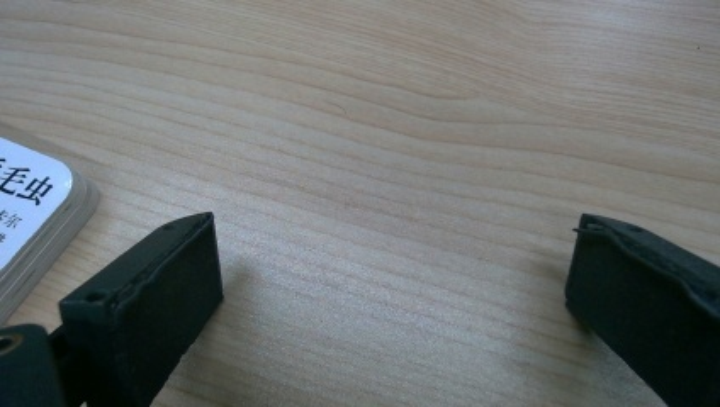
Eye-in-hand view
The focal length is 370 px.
The distance between the lens and the spot at (608, 124) is 12 cm.
The image puts the spot at (388, 111) at a depth of 12 cm.
Looking through the camera, the spot at (467, 124) is about 12 cm away.
The camera is separated from the spot at (649, 112) by 12 cm.
The spot at (248, 284) has a depth from the camera of 10 cm.
The spot at (248, 284) and the spot at (199, 353) are 2 cm apart.
The spot at (199, 353) is at a depth of 9 cm.
Measured in 3D, the distance from the spot at (649, 112) to the spot at (467, 124) is 6 cm.
